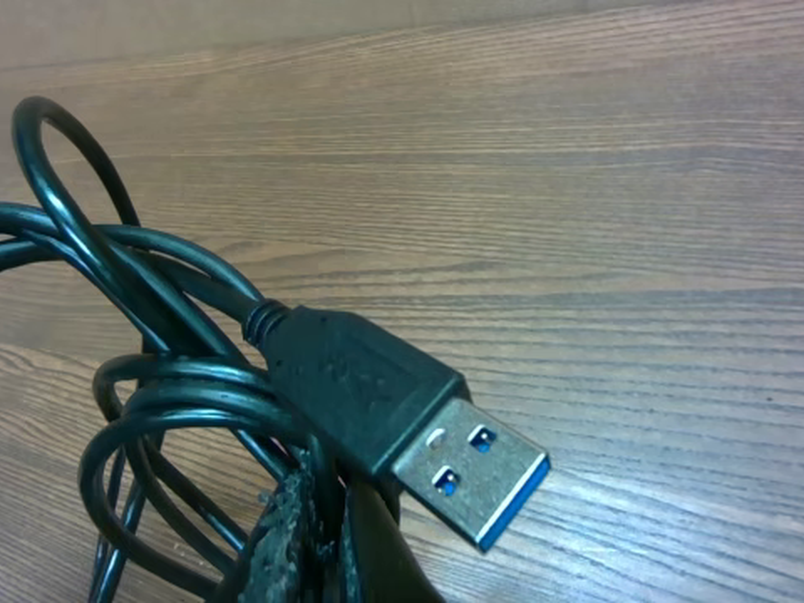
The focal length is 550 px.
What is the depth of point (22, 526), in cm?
35.2
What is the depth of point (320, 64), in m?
0.519
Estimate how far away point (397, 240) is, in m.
0.376
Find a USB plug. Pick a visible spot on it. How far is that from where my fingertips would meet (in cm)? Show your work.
Where the fingertips would meet: at (339, 498), depth ≈ 9.5 cm
USB plug: at (381, 399), depth ≈ 8.6 cm
Forward = object depth - fingertip depth = 8.6 - 9.5 = -0.9 cm
Right of the fingertips ≈ 0.7 cm
Down from the fingertips ≈ -1.9 cm
Straight-line distance = sqrt(forward^2 + right^2 + down^2) = sqrt((-0.9)^2 + 0.7^2 + (-1.9)^2) = 2.2 cm
